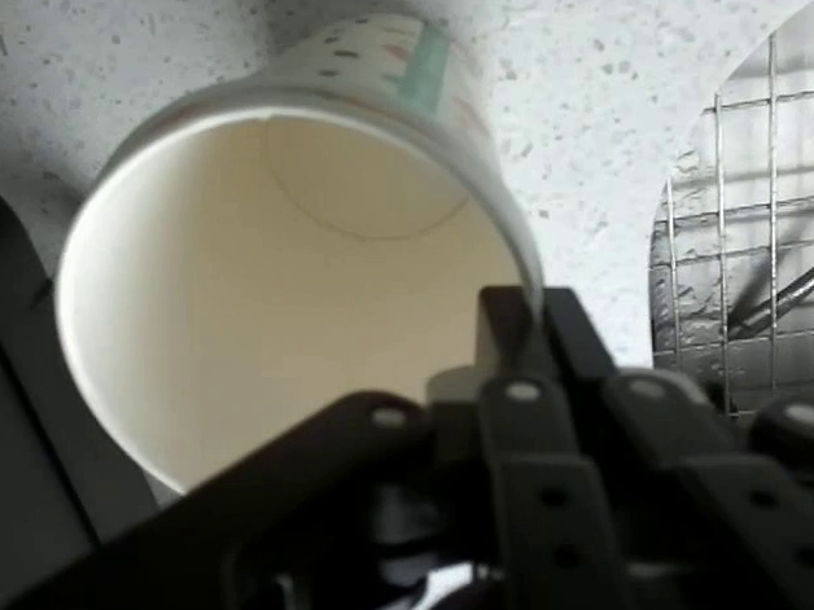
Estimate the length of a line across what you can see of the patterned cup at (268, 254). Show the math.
True size ≈ 8.3 cm
Edge pixels: (59, 335), (498, 166)
Size in the image = √((498 - 59)² + (335 - 166)²) = 470 px
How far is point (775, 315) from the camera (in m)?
0.55
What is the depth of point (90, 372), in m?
0.17
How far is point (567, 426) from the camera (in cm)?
11.8
